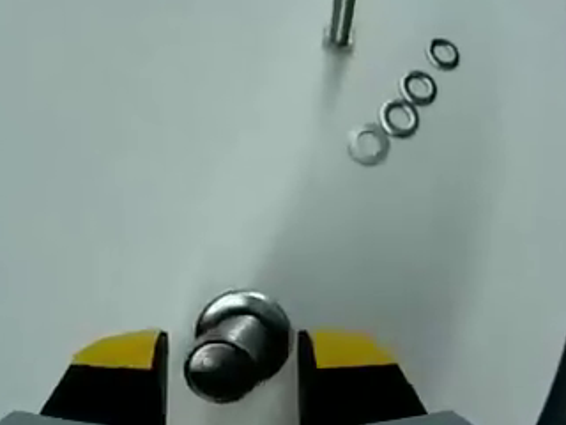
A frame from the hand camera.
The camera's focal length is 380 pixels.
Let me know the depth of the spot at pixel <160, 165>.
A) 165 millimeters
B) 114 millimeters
A

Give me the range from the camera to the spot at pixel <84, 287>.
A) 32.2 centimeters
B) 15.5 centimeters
B

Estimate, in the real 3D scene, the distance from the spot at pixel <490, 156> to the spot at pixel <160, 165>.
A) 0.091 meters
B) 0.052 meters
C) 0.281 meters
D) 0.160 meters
D

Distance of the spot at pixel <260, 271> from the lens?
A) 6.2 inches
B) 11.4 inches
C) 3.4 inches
A

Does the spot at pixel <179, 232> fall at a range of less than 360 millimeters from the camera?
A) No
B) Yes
B

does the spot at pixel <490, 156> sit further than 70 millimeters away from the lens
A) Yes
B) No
A

